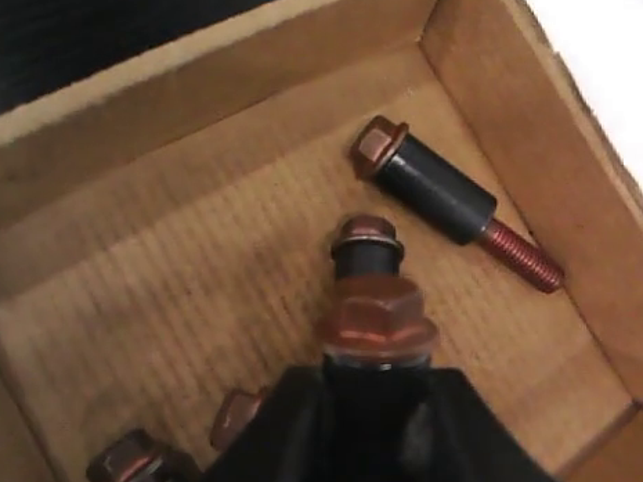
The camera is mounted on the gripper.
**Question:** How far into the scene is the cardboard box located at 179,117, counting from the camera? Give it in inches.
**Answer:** 7.0 in

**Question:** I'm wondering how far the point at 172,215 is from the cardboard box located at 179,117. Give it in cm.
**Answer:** 2.6 cm

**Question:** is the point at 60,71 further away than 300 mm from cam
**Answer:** no

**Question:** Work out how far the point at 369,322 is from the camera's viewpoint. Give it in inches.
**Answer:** 4.0 in

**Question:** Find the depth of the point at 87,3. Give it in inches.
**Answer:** 7.7 in

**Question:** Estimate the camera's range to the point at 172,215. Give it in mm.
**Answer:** 186 mm

